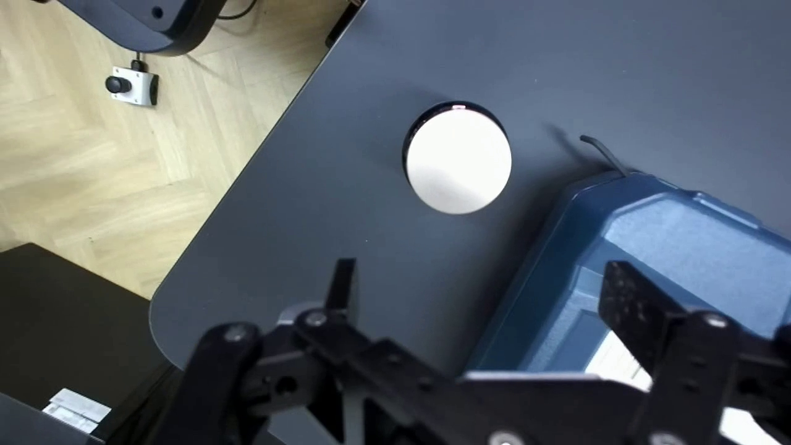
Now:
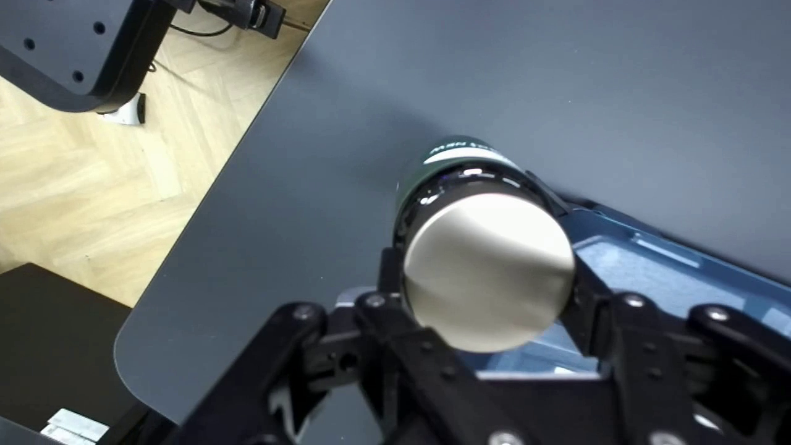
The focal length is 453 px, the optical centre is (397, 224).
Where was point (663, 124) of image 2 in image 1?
[715, 97]
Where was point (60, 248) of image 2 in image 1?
[63, 229]
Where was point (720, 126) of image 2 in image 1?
[770, 100]
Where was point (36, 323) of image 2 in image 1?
[38, 302]
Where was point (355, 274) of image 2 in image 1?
[400, 239]
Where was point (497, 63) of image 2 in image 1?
[556, 30]
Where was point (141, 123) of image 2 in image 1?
[152, 105]
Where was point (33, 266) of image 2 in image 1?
[34, 246]
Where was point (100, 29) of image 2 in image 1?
out of view
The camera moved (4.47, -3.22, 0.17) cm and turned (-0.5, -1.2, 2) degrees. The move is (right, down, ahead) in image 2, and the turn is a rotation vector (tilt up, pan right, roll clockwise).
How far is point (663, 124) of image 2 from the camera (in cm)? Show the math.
Match in image 1: (715, 97)
Lens distortion: small
Without the rotation = (715, 97) rotated by (0.5, 1.2, -2) degrees = (725, 79)
Disparity in x = 725 - 663 = 62 px
Pixels from centre = 725 - 397 = 328 px
Depth = (focal length * move right - pixels from centre * move ahead) / disparity = (453 * 4.47 - 328 * 0.17) / 62 = (2024.91 - 55.76) / 62 = 1969.15 / 62 = 31.8 cm
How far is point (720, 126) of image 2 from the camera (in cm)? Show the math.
Match in image 1: (770, 100)
Lens distortion: small
Without the rotation = (770, 100) rotated by (0.5, 1.2, -2) degrees = (782, 80)
Disparity in x = 782 - 720 = 62 px
Pixels from centre = 782 - 397 = 385 px
Depth = (focal length * move right - pixels from centre * move ahead) / disparity = (453 * 4.47 - 385 * 0.17) / 62 = (2024.91 - 65.45) / 62 = 1959.46 / 62 = 31.6 cm
